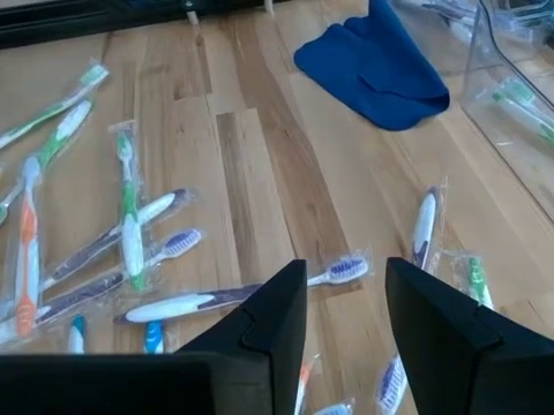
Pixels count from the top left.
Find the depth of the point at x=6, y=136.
The camera is 410 mm from the point at x=6, y=136.
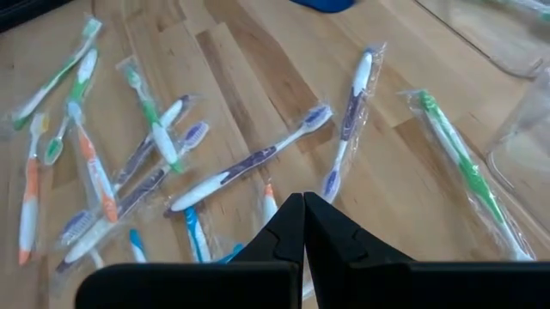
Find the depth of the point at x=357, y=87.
The camera is 284 mm from the point at x=357, y=87.
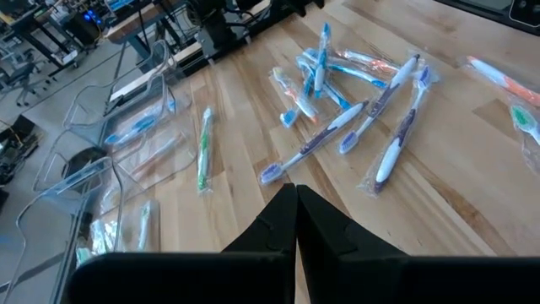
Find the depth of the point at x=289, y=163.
The camera is 376 mm from the point at x=289, y=163.
